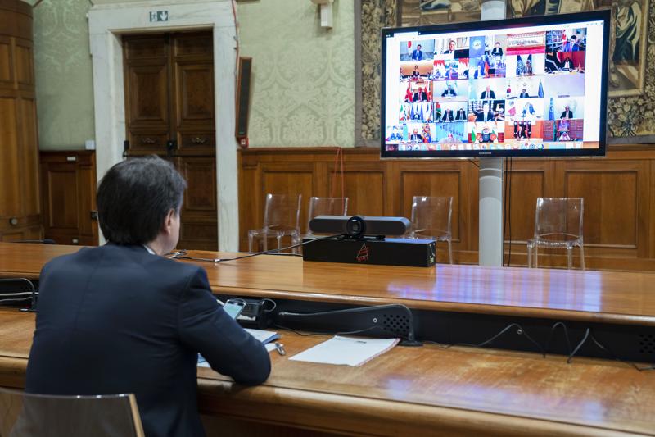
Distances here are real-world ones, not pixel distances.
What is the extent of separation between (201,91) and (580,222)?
3.79 m

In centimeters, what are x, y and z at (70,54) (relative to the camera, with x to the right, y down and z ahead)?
(-262, -166, 693)

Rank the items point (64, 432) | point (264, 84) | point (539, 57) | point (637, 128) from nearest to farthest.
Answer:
1. point (64, 432)
2. point (539, 57)
3. point (637, 128)
4. point (264, 84)

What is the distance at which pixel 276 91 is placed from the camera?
20.6ft

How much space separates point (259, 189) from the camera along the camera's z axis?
6395mm

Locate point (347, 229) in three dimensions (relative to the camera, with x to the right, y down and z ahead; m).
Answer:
(0.07, 0.04, 2.53)

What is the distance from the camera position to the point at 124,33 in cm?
680

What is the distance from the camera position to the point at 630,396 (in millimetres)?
1429

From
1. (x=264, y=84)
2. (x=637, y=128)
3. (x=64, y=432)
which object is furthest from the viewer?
(x=264, y=84)

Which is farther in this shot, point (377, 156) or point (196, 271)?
point (377, 156)

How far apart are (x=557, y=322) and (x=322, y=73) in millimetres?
4685

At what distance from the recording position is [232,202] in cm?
646

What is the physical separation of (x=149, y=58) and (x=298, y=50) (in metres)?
1.69

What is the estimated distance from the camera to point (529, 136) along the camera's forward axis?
3.39 meters

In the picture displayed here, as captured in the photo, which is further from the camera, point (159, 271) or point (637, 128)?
point (637, 128)

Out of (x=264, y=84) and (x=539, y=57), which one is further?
(x=264, y=84)

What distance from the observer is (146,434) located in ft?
4.50

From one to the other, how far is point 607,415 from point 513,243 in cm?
441

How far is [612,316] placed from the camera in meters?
1.69

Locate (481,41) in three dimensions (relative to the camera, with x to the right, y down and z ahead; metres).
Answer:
(0.77, -0.88, 3.40)

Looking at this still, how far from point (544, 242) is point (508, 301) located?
314 cm

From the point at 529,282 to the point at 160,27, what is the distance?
536 centimetres

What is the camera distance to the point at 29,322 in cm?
216
